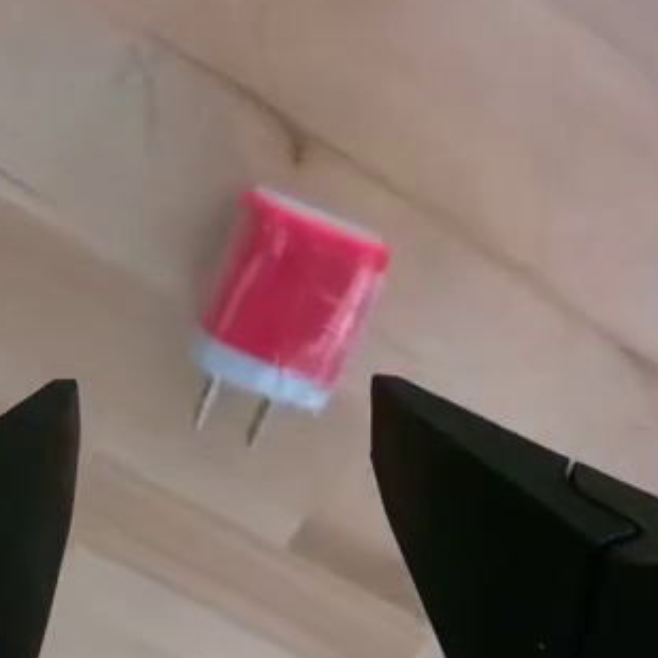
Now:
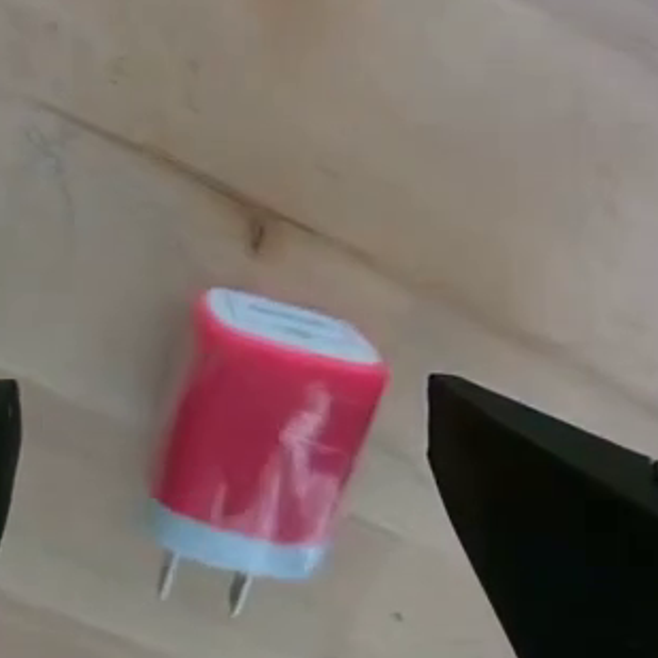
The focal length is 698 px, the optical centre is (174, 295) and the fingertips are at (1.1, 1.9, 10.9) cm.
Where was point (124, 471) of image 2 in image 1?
[170, 317]
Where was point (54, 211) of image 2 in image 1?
[138, 116]
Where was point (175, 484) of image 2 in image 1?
[221, 321]
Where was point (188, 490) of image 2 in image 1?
[231, 326]
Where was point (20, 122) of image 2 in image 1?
[122, 43]
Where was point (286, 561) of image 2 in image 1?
[305, 392]
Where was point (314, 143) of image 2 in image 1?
[351, 83]
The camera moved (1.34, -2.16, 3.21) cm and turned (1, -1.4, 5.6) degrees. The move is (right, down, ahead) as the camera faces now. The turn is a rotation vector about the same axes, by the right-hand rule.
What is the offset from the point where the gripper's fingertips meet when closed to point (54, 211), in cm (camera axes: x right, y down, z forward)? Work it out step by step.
In image 1: (138, 116)
Lens distortion: small
With the camera's turn undone = (138, 116) rotated by (-1, 1.4, -5.6) degrees = (139, 133)
Shift in x = 139 - 54 = 85 px
Pixels from centre = 139 - 174 = -35 px
Depth = (focal length * move right - pixels from centre * move ahead) / shift = (698 * 1.34 - (-35) * 3.21) / 85 = (935.32 - (-112.35)) / 85 = 1047.67 / 85 = 12.3 cm
Right of the camera = (x - centre x) * depth / focal length = (54 - 174) * 12.3 / 698 = -2.1 cm
Down from the camera = (y - centre y) * depth / focal length = (211 - 295) * 12.3 / 698 = -1.5 cm
From the fingertips = (right, down, depth) - fingertips = (-2.1, -1.5, 12.3) - (1.1, 1.9, 10.9) = (-3.2, -3.4, 1.4) cm
Between the fingers? no
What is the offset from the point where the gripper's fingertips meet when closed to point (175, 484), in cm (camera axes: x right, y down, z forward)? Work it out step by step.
In image 1: (221, 321)
Lens distortion: small
With the camera's turn undone = (221, 321) rotated by (-1, 1.4, -5.6) degrees = (241, 328)
Shift in y = 328 - 484 = -156 px
Pixels from centre = 328 - 295 = 33 px
Depth = (focal length * move down - pixels from centre * move ahead) / shift = (698 * (-2.16) - 33 * 3.21) / (-156) = (-1507.68 - 105.93) / (-156) = -1613.61 / (-156) = 10.3 cm
Right of the camera = (x - centre x) * depth / focal length = (175 - 174) * 10.3 / 698 = 0.0 cm
Down from the camera = (y - centre y) * depth / focal length = (484 - 295) * 10.3 / 698 = 2.8 cm
From the fingertips = (right, down, depth) - fingertips = (0.0, 2.8, 10.3) - (1.1, 1.9, 10.9) = (-1.1, 0.9, -0.6) cm
Between the fingers? yes
